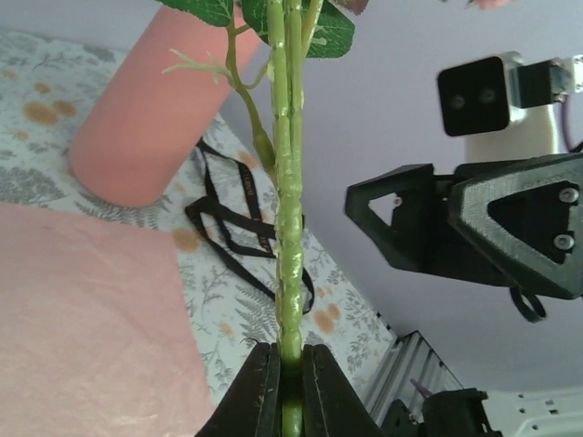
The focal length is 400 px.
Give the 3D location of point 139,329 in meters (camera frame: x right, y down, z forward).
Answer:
(-0.156, 0.114, 0.408)

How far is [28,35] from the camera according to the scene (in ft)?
1.883

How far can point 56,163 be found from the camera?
467 mm

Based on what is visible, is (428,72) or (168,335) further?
(428,72)

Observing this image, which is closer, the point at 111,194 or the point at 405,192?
the point at 405,192

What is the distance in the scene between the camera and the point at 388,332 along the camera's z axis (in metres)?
0.736

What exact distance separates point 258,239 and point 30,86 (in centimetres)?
37.6

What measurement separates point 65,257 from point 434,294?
636 mm

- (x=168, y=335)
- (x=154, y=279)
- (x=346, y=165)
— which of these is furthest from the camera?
(x=346, y=165)

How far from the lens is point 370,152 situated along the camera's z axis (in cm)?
76.5

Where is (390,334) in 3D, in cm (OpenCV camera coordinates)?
(18.1, 21.3, 74.1)

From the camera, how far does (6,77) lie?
498 mm

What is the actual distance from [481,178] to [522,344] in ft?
2.273

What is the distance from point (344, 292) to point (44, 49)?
609 mm

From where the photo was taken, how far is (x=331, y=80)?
771 millimetres

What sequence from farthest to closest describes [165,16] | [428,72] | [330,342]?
1. [428,72]
2. [330,342]
3. [165,16]

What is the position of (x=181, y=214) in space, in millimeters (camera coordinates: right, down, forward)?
(-153, -6, 559)

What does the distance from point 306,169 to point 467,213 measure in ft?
2.238

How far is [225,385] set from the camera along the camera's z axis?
438 millimetres

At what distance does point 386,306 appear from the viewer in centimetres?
82.2

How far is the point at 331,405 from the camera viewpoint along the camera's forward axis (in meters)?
0.063

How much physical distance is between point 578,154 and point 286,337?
0.556 feet

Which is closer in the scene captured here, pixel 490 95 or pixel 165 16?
pixel 490 95
